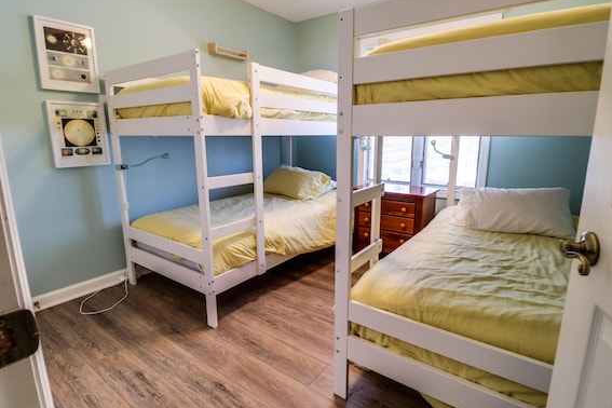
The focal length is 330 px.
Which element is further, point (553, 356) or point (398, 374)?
point (398, 374)

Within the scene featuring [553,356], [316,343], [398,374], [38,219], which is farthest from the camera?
[38,219]

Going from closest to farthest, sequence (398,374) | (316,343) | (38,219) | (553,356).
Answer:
(553,356)
(398,374)
(316,343)
(38,219)

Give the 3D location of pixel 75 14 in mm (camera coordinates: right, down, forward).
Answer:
(-1558, -1279, 2256)

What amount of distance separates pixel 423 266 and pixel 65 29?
268 cm

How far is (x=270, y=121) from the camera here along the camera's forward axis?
2261 millimetres

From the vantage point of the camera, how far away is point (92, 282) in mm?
2514

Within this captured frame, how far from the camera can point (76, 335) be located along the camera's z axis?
77.8 inches

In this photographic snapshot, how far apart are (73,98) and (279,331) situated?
2.13 m

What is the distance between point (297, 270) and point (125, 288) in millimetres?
1367

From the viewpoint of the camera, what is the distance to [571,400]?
25.9 inches

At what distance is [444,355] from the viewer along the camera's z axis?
3.79 feet

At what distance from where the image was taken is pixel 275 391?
5.02 feet

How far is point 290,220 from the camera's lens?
101 inches

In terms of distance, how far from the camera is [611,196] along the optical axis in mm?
569

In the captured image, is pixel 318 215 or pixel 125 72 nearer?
pixel 125 72

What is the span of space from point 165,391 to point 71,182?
5.45ft

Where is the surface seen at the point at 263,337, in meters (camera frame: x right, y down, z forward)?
(-0.25, 0.79, 1.94)

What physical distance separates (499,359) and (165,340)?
1.72 metres

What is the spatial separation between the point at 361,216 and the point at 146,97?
1.99 meters

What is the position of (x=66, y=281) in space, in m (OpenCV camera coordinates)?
(-1.74, 0.56, 2.41)

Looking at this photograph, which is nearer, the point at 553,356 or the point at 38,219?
the point at 553,356

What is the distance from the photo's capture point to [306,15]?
3728 mm
